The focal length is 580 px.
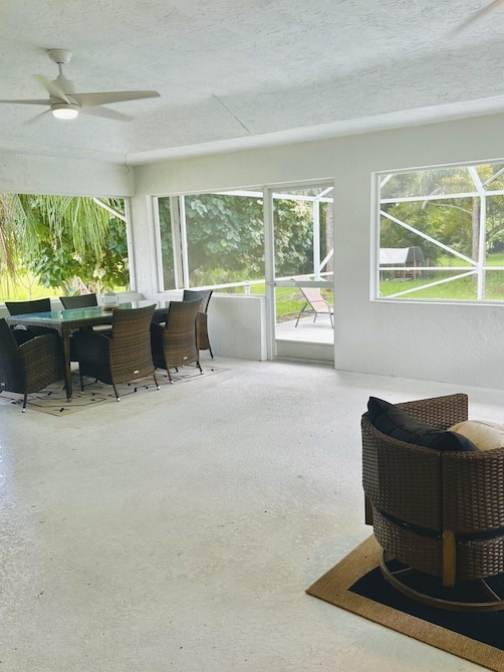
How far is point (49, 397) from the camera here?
5.71 meters

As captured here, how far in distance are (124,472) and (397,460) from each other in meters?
2.10

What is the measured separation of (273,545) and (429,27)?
334 cm

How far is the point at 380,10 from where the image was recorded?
3512 mm

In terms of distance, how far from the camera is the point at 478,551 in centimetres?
204

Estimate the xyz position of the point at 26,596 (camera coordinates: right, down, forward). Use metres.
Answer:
(-0.92, 1.07, 2.39)

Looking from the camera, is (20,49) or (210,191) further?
(210,191)

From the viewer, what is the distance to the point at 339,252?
634 cm

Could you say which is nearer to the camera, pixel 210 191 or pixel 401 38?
pixel 401 38

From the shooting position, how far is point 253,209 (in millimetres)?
7219

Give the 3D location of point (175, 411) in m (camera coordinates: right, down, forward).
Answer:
(-0.66, 0.65, 5.04)

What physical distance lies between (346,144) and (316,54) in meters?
1.90

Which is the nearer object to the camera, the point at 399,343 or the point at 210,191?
the point at 399,343

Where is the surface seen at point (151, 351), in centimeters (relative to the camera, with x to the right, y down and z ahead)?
(-102, 15, 592)

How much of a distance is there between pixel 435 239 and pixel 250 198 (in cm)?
243

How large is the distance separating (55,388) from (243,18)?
4070 mm

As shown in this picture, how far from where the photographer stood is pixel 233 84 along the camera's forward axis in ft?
16.7

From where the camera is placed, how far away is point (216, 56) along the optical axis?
4.34m

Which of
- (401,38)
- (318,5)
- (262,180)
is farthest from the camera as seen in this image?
(262,180)

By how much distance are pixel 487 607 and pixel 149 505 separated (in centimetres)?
179

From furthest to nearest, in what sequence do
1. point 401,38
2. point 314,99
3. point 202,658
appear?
point 314,99
point 401,38
point 202,658

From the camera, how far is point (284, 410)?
16.3 ft

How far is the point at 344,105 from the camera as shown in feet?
17.0
